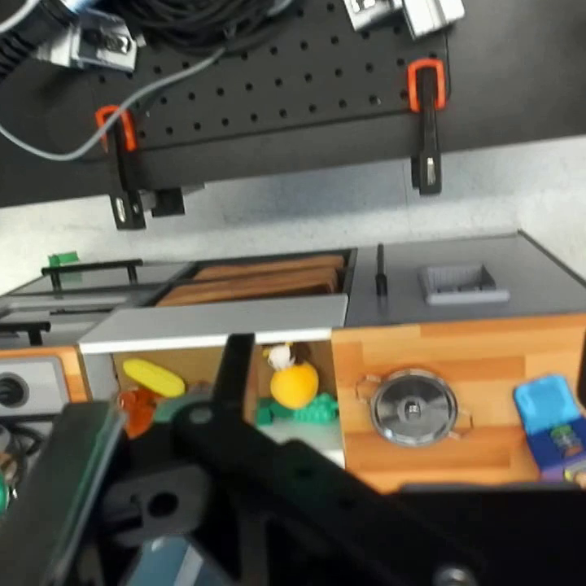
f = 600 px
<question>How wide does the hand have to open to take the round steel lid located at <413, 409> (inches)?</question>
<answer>3.9</answer>
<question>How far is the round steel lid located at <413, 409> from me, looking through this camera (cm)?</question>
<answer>71.5</answer>
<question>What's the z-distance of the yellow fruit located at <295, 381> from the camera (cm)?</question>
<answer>77.1</answer>
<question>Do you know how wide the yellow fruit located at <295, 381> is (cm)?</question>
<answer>6.2</answer>
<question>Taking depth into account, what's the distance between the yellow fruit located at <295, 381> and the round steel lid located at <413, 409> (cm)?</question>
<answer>15.8</answer>
